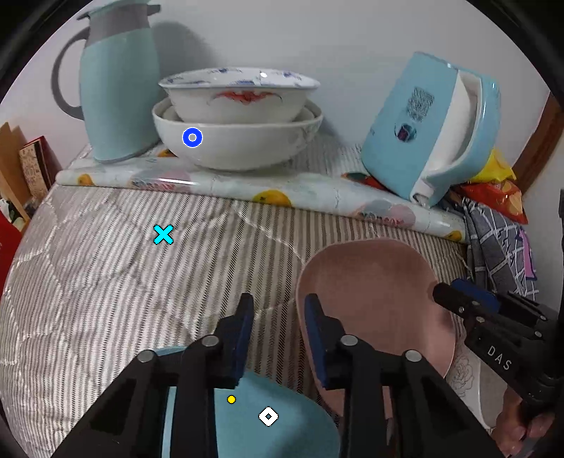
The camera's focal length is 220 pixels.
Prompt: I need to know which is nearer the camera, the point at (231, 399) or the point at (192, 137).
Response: the point at (231, 399)

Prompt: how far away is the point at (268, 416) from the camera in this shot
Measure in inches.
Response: 3.8 inches

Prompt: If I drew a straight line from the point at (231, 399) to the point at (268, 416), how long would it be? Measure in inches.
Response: 0.9 inches

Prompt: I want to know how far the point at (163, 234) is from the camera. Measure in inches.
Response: 7.2 inches

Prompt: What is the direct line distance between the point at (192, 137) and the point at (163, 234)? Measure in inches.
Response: 3.6 inches

